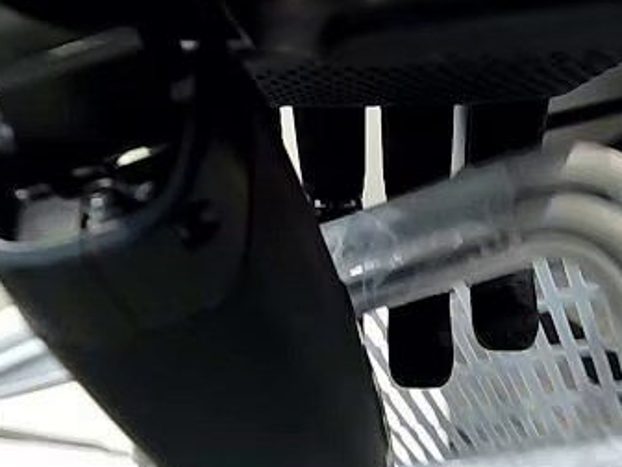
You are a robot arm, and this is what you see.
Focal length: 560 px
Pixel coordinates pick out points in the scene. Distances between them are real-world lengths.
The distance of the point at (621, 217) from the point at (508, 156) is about 0.9 in.
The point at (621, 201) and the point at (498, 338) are 2.1 in apart.
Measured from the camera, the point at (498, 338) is 5.2 in away.
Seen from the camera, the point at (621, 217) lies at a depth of 3.4 in.
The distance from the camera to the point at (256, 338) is 2.4 in.
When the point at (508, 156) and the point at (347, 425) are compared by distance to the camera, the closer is the point at (347, 425).
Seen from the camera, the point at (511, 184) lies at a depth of 3.7 in.
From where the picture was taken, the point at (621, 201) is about 3.4 in away.
